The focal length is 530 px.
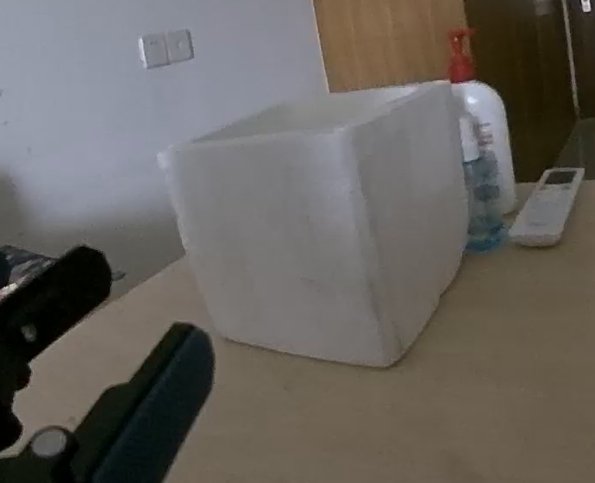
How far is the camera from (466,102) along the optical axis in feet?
1.592

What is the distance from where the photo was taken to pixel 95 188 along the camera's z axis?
4.052 feet

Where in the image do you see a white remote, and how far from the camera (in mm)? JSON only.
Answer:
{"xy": [550, 206], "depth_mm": 472}

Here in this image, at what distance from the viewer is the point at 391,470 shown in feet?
0.853

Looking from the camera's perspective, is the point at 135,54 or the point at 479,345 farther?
the point at 135,54

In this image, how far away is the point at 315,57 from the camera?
190.4 cm

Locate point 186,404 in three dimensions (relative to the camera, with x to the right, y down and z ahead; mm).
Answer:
(-24, 33, 103)

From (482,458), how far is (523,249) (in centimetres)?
24.6

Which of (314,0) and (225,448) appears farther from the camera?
(314,0)

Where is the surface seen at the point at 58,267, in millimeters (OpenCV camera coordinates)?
(-72, 9, 146)

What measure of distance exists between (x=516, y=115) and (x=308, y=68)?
93.0cm

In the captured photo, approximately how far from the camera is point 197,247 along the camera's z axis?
0.400m

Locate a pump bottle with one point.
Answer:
[485, 141]

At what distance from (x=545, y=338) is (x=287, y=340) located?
182 millimetres

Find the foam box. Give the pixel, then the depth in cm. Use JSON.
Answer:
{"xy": [322, 223], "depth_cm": 31.4}

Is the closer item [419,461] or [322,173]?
[419,461]

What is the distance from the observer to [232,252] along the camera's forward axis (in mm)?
376

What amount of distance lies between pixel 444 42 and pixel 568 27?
2.486m

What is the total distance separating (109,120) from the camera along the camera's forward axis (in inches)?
49.25

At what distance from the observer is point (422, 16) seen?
165.5 centimetres
